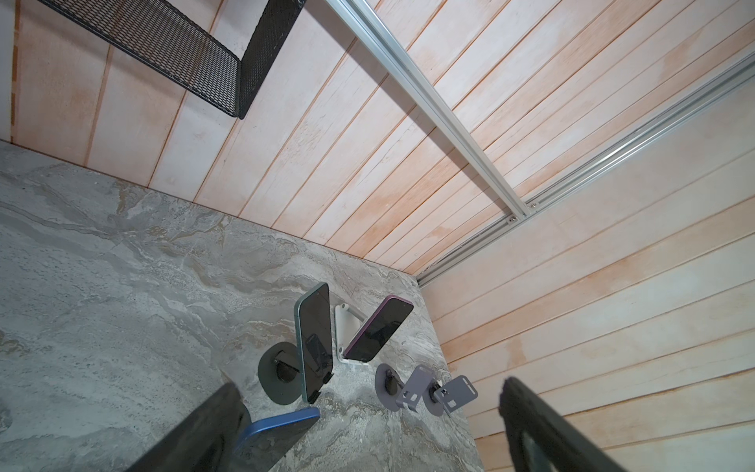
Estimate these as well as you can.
Hey, how would you shift the round dark stand at pixel (277,380) so it ends up where the purple phone at pixel (380,330) is? Use the camera's left/right, up/down and forward/back.
right: 15.8 centimeters, up: 4.2 centimeters, forward: 8.8 centimeters
Is the leaning phone at pixel (313,339) at a distance of more than 70 centimeters from the gripper's fingertips, in a straight line? Write 1 for yes and 0 for no.
0
